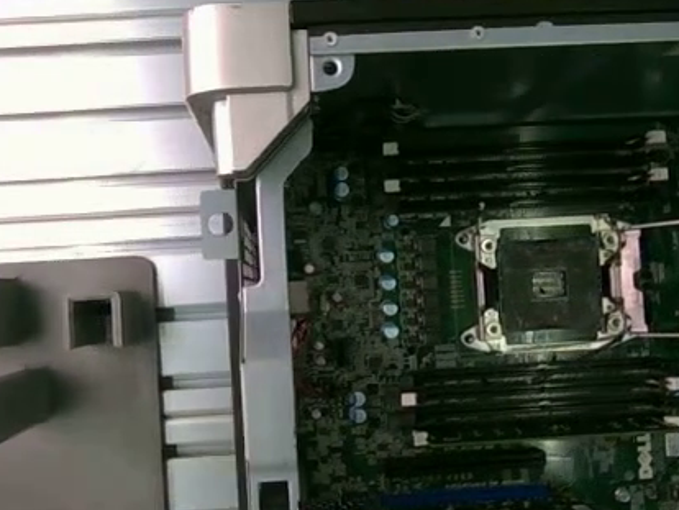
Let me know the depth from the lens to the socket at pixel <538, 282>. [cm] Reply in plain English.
The depth of the socket at pixel <538, 282> is 37.2 centimetres.

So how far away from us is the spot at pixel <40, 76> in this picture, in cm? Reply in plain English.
From where the picture was taken, the spot at pixel <40, 76> is about 37.4 centimetres away.

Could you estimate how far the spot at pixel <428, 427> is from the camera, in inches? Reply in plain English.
Seen from the camera, the spot at pixel <428, 427> lies at a depth of 14.1 inches.

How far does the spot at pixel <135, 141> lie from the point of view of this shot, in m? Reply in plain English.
The spot at pixel <135, 141> appears at a camera distance of 0.377 metres.

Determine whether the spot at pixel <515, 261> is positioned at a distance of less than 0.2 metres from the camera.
no

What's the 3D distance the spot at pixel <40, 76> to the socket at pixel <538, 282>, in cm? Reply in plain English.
A string stretched from the spot at pixel <40, 76> to the socket at pixel <538, 282> would measure 31.2 centimetres.

